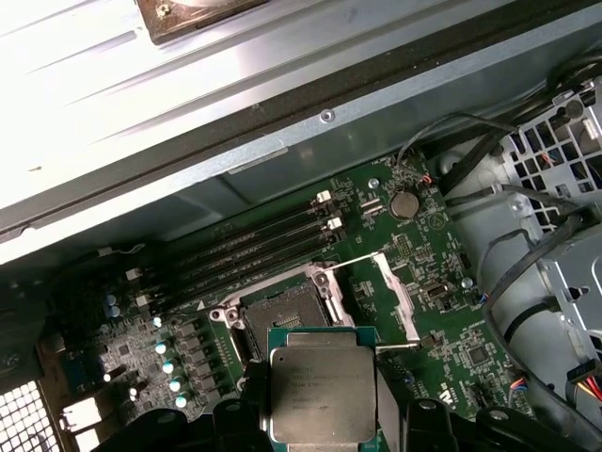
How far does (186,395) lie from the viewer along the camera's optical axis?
0.274m

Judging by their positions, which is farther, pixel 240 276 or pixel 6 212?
pixel 240 276

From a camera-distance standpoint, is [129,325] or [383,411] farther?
[129,325]

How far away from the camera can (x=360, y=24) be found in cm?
30.1

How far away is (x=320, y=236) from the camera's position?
276 millimetres

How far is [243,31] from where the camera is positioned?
0.306 metres

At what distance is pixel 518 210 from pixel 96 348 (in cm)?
34.2

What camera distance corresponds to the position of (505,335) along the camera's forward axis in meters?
0.276

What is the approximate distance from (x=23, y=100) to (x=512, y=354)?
0.433 meters

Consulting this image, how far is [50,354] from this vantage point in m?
0.257

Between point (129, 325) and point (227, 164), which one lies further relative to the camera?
point (129, 325)

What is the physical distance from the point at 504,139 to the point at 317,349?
0.769ft

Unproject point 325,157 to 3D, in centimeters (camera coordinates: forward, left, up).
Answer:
(22.2, -1.5, 4.4)

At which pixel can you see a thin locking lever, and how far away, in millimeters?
(350,262), 276 millimeters

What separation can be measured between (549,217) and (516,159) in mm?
48

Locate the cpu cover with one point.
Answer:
[401, 295]

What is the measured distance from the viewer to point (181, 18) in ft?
0.993

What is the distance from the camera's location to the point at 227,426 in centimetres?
9.8

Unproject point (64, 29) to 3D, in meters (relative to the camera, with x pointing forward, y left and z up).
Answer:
(0.309, 0.199, 0.169)
